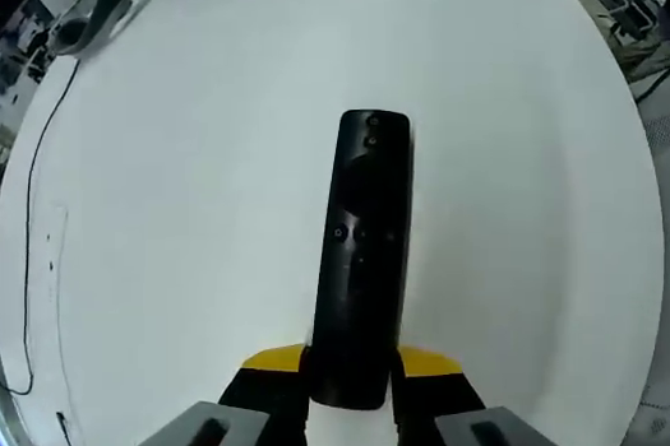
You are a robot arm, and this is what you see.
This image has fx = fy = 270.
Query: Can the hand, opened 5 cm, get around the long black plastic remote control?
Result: Yes.
